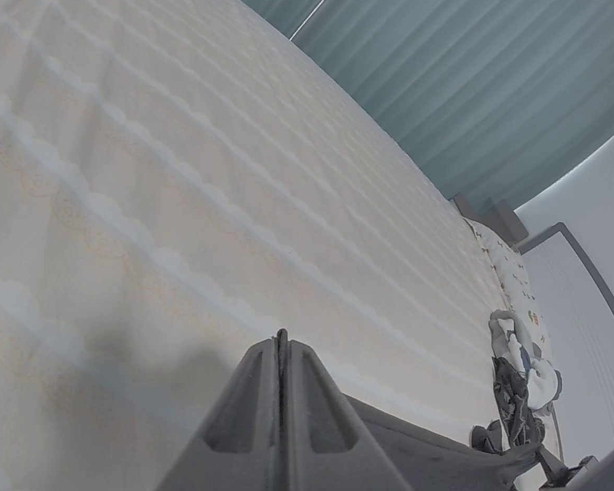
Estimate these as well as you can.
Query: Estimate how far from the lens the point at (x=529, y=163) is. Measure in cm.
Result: 139.4 centimeters or so.
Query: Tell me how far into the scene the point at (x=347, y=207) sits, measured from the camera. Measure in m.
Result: Roughly 0.387 meters.
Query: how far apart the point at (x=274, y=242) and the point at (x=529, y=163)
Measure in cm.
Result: It's about 189.7 centimeters.
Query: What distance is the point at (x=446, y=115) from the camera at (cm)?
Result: 127.1 centimeters.
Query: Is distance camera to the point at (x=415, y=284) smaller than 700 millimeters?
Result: Yep
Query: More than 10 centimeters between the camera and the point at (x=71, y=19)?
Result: Yep
